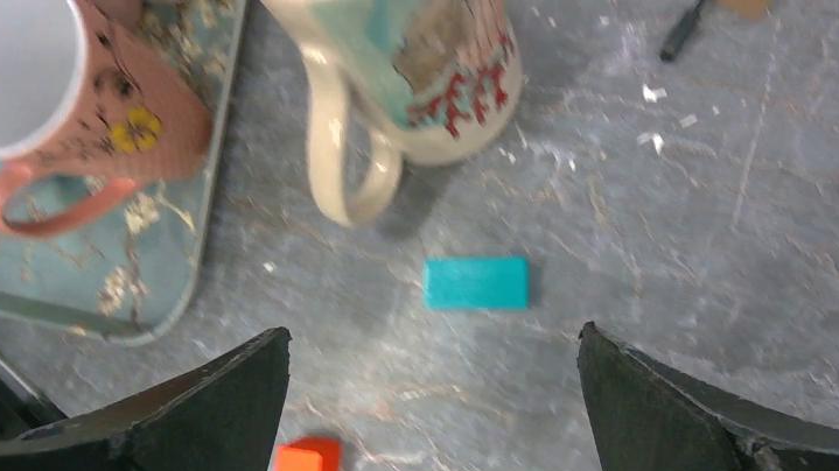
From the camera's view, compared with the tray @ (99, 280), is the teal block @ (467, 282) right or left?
right
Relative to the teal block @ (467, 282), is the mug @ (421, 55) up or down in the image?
up
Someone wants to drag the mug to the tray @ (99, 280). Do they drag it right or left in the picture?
left
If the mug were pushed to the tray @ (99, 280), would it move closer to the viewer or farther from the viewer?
farther
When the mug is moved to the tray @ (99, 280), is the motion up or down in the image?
down
